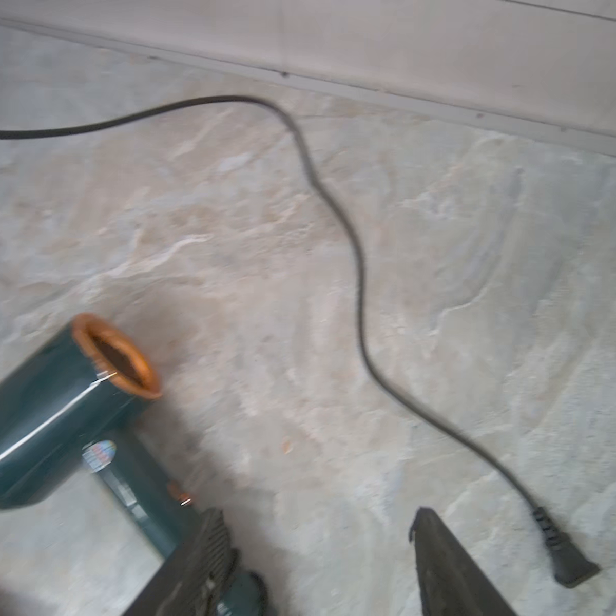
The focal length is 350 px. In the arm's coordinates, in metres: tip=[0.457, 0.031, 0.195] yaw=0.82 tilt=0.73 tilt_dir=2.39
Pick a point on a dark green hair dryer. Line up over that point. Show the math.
Dark green hair dryer: at (59, 411)
Going straight down, the gripper lands at: (317, 462)
Gap right in the picture ≈ -0.158 m
Gap up in the picture ≈ 0.032 m
Picture right, in the arm's axes = (cos(yaw), sin(yaw)) = (cos(0.82), sin(0.82)) = (0.682, 0.731)
Picture up, in the arm's axes = (-sin(yaw), cos(yaw)) = (-0.731, 0.682)
Move = gap right × picture right + gap up × picture up = -0.158 × (0.682, 0.731) + 0.032 × (-0.731, 0.682) = (-0.131, -0.094) m
Target = tip + move = (0.457, 0.031) + (-0.131, -0.094) = (0.326, -0.063) m
Length of the move = √((-0.131)² + (-0.094)²) = 0.161 m
Lined up already (within 0.02 m)? 0.161 ≥ 0.02, so no
